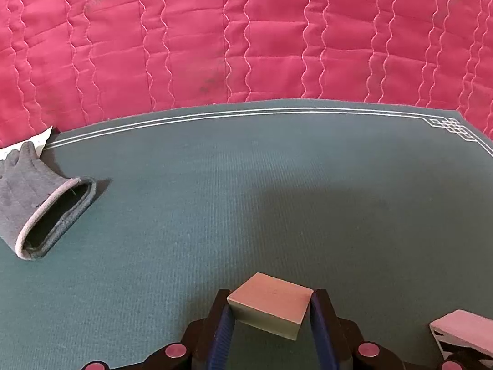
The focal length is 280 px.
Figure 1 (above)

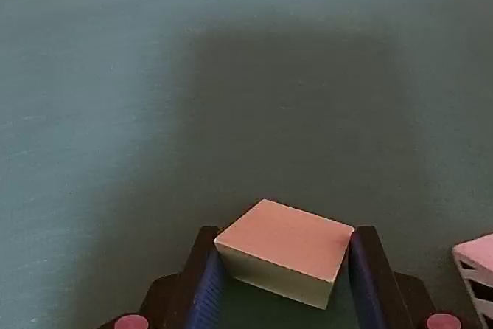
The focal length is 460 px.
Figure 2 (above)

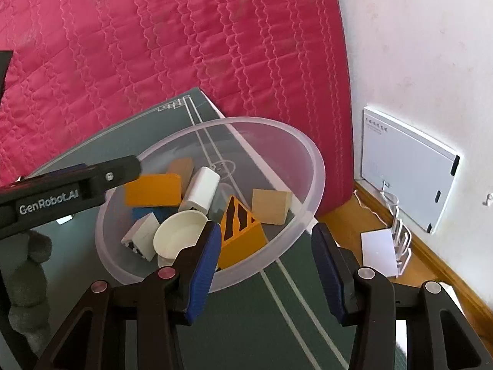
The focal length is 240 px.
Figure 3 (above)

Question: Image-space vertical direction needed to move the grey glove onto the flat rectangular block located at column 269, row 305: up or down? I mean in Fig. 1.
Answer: down

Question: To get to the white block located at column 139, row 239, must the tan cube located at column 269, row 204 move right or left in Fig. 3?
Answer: left

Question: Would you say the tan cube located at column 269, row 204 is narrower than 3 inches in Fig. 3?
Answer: yes

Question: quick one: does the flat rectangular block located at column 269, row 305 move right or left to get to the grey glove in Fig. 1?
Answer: left

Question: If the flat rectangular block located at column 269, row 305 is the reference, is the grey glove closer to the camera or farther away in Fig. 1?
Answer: farther

